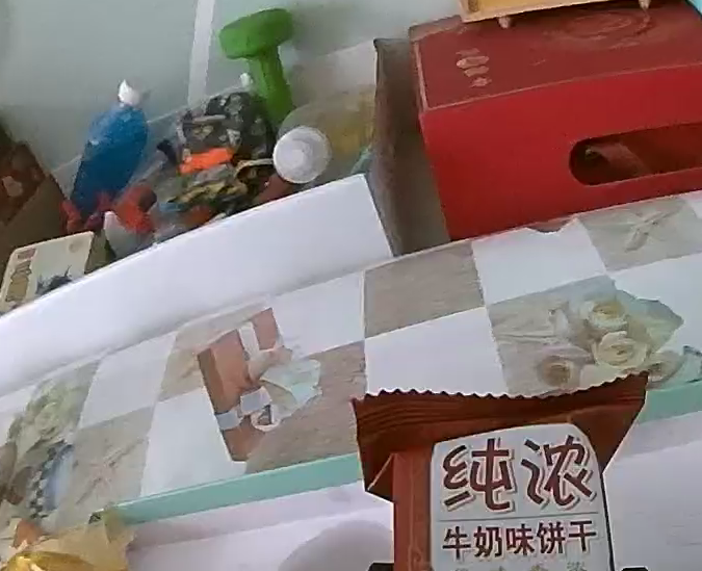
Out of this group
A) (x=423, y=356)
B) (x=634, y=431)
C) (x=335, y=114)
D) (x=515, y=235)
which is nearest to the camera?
(x=634, y=431)

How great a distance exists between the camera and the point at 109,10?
0.61 meters

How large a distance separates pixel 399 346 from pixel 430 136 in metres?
0.17

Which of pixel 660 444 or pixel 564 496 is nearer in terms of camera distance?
pixel 564 496

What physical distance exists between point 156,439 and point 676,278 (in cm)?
27.5

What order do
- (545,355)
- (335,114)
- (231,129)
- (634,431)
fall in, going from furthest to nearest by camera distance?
(231,129), (335,114), (545,355), (634,431)

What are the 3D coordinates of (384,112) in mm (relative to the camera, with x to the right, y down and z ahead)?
(22, -142, 515)

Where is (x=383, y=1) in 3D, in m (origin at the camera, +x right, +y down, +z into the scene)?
(0.018, -0.288, 0.604)

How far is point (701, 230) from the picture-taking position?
297mm

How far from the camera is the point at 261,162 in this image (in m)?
0.57

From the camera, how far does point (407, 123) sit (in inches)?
22.84

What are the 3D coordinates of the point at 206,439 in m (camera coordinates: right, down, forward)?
(-0.074, 0.073, 0.307)

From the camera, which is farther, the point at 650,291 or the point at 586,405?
the point at 650,291

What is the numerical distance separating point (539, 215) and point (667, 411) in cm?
23.5

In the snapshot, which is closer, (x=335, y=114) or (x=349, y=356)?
(x=349, y=356)

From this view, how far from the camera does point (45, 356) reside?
0.45 metres

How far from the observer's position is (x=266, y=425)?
0.982ft

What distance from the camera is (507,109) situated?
405mm

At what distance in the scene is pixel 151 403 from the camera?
0.35m

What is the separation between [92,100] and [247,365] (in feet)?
1.60

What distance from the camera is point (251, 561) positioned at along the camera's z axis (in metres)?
0.24

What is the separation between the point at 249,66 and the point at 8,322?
0.33m

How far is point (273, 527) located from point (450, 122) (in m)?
0.28
